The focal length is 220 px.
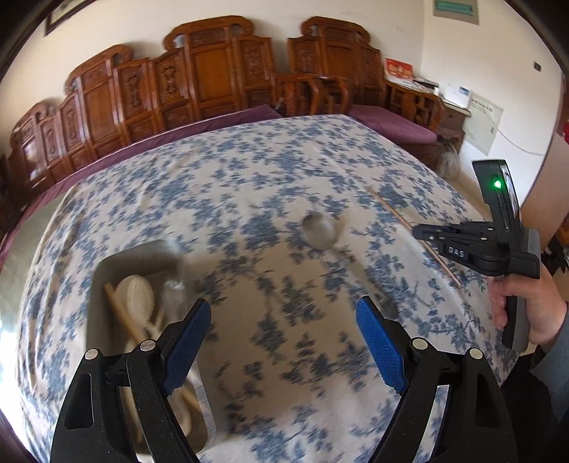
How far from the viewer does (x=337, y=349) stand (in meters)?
0.19

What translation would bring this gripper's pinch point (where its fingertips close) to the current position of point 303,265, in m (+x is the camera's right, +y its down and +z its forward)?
(0.022, -0.008, 0.122)

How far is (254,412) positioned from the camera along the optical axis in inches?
5.82

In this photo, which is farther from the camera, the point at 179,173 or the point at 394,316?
the point at 179,173

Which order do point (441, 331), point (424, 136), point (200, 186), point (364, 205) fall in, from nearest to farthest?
point (441, 331), point (364, 205), point (200, 186), point (424, 136)

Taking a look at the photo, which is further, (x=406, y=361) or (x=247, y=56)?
(x=247, y=56)

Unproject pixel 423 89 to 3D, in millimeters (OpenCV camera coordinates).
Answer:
(1052, -1159, 1102)

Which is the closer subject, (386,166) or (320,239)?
(320,239)

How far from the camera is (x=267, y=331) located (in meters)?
0.20

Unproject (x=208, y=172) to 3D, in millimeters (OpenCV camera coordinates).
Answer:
(-150, -137, 397)

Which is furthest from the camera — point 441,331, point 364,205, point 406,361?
point 364,205

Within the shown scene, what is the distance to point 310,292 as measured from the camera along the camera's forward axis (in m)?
0.23

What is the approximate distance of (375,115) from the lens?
37.09 inches

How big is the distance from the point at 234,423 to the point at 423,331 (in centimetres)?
21.1

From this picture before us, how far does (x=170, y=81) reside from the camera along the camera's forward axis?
83.2 centimetres

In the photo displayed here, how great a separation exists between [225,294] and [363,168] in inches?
13.64

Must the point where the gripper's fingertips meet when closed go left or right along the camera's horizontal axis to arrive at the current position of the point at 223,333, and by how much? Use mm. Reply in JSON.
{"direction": "left", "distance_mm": 61}

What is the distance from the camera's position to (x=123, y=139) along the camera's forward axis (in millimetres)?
902

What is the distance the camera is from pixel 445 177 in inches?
51.31

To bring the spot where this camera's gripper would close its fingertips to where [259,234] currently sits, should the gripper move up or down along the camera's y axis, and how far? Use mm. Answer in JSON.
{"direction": "up", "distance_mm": 45}

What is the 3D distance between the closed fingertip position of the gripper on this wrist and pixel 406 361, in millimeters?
81

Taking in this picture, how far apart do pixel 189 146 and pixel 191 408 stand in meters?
0.56

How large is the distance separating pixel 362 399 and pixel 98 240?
447mm

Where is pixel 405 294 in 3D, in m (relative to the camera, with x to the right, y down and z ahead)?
(0.140, 0.060, 0.221)

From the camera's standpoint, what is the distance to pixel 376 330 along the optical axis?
0.09 meters

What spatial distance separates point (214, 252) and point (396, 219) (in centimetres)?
26.6

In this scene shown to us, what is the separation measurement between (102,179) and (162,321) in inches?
20.01
